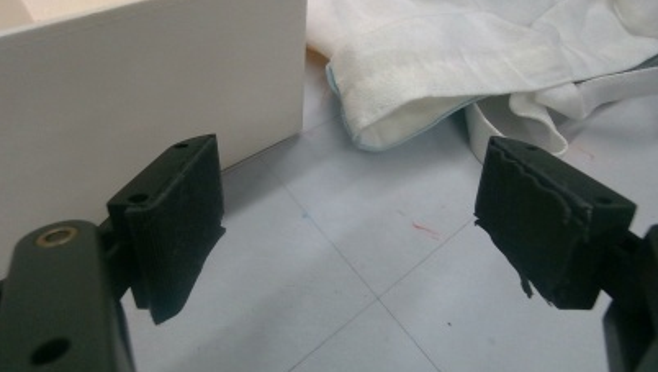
What's the depth of the white box located at (144, 99) in this frame?
0.12m
Distance of the spot at (267, 95) from camera < 0.3m?
yes
Seen from the camera, which is farther off, the spot at (640, 181) or the spot at (239, 210)?
the spot at (640, 181)
In this picture, how far from the camera is the spot at (424, 84)?
0.17m
The spot at (601, 253) further away than the spot at (588, 108)?
no
Say the depth of the spot at (539, 74).
0.19m
